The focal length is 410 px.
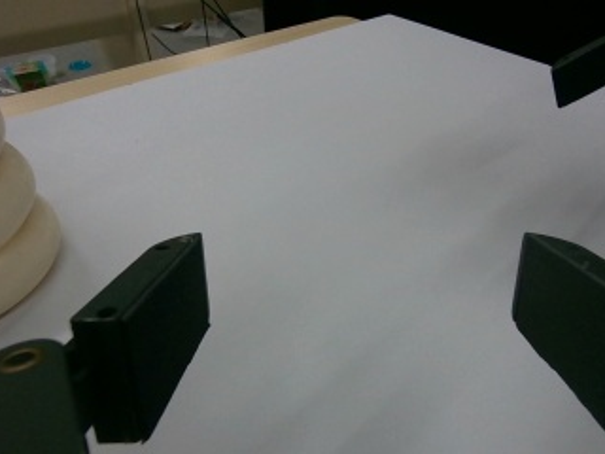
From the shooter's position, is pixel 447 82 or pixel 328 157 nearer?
pixel 328 157

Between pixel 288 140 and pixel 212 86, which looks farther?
pixel 212 86

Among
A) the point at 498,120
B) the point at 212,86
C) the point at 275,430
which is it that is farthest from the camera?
the point at 212,86

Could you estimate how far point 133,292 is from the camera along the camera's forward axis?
2.89 inches

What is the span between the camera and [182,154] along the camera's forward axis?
32.4 centimetres

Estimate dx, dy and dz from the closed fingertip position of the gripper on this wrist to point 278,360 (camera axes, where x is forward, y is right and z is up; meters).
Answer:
(0.083, -0.028, -0.056)

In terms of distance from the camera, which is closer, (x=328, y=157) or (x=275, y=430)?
(x=275, y=430)

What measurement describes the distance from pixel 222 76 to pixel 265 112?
0.304ft

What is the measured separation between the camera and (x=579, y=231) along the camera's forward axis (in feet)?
0.862

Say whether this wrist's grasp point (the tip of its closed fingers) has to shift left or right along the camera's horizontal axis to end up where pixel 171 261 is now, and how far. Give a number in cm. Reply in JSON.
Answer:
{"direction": "left", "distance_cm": 4.3}

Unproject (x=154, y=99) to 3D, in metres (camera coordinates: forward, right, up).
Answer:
(0.392, -0.138, 0.119)

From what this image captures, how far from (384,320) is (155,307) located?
157mm

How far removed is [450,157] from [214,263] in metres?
0.206

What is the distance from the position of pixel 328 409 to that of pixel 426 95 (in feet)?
1.090

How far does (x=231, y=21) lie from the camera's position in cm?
167.2

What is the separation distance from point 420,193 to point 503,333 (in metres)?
0.118

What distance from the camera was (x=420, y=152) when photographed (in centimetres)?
33.2

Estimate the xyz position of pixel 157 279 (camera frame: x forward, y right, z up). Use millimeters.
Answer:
(78, -27, -10)

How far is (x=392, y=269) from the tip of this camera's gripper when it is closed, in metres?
0.132

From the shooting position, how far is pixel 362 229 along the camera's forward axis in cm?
26.4

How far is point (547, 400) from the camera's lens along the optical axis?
0.591ft

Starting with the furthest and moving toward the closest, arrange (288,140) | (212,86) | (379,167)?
(212,86) → (288,140) → (379,167)

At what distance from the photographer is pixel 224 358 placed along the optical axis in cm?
19.7

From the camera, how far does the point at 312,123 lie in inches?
14.25

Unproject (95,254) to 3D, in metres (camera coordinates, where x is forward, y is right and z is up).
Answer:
(0.246, -0.120, -0.016)

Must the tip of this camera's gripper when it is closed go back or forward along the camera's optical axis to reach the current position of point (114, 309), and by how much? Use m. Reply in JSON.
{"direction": "back", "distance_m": 0.043}

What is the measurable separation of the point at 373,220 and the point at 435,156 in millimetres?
100
